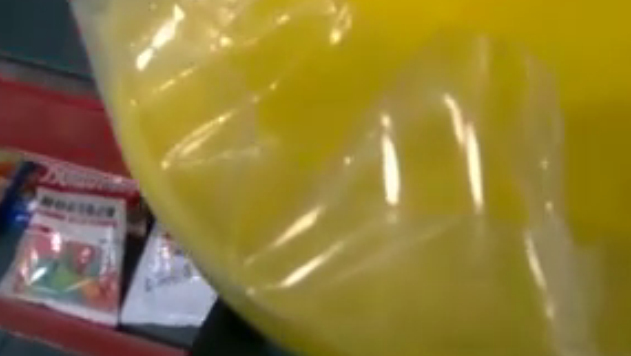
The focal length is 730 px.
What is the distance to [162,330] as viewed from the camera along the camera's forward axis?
2.370 ft

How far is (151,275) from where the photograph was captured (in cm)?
72.8

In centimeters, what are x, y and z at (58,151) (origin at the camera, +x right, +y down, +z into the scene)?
(-11.6, -1.3, 35.6)

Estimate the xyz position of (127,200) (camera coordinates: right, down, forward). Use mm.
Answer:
(-179, 21, 747)

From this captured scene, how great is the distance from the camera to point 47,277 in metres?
0.754

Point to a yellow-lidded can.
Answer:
(536, 87)

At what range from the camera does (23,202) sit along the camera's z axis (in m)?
0.794

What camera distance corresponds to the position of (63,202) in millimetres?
765

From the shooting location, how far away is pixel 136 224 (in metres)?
0.754

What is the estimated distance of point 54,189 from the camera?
2.546 ft

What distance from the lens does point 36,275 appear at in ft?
2.486
